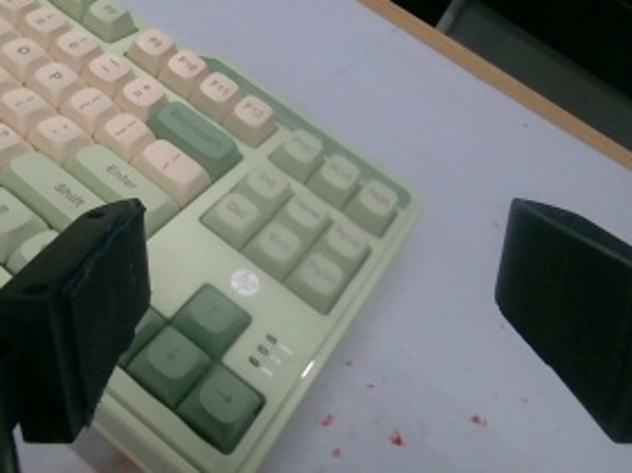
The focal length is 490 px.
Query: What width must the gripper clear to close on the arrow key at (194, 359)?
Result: 1.6 centimeters
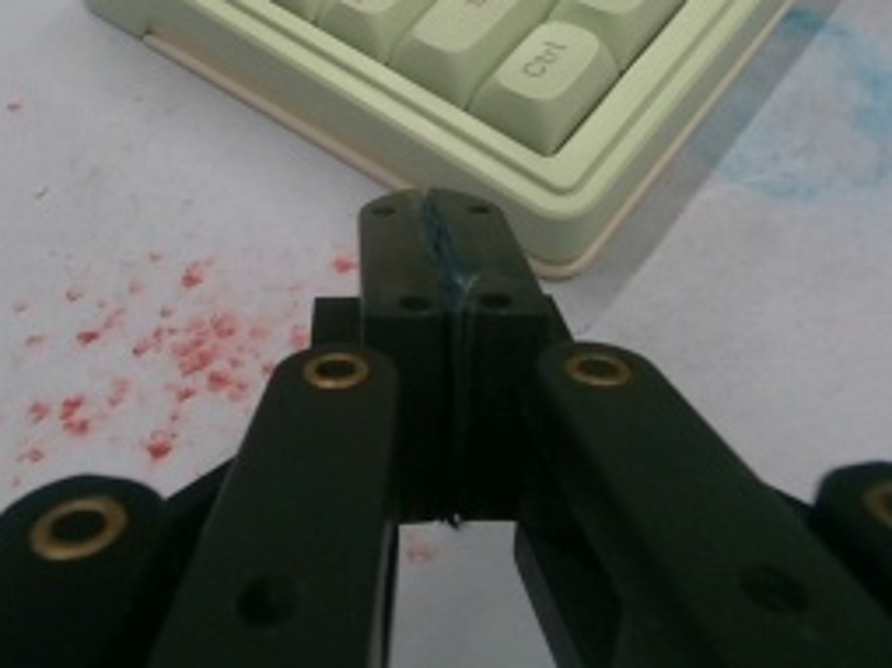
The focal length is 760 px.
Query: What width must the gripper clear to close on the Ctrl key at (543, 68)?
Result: 1.6 centimeters
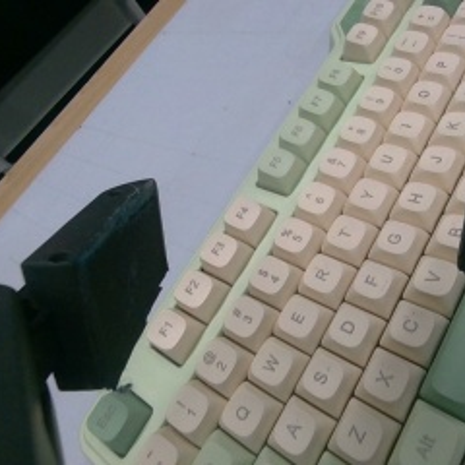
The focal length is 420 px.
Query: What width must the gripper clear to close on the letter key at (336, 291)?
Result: 1.7 centimeters
